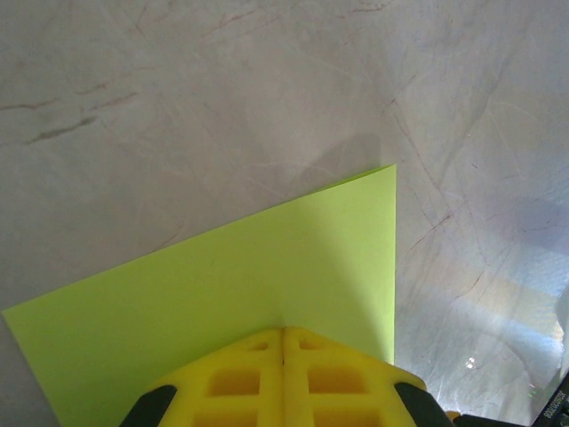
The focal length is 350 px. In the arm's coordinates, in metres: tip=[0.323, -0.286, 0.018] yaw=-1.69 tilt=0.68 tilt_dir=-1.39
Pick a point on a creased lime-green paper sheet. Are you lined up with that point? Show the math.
Creased lime-green paper sheet: at (308, 261)
Where the gripper would land if lowered straight down: (279, 344)
Offset right in the image ~ 0.008 m
Offset up in the image ~ 0.022 m
Image right, in the arm's axes = (cos(yaw), sin(yaw)) = (cos(-1.69), sin(-1.69)) = (-0.119, -0.993)
Image up, in the arm's axes = (-sin(yaw), cos(yaw)) = (0.993, -0.119)
Move = offset right * image right + offset up * image up = 0.008 * (-0.119, -0.993) + 0.022 * (0.993, -0.119) = (0.021, -0.011) m
Goal = tip + move = (0.323, -0.286) + (0.021, -0.011) = (0.344, -0.297) m
Distance to move = sqrt(0.021**2 + (-0.011)**2) = 0.024 m
Lined up (within 0.02 m)? 0.024 >= 0.02, so no
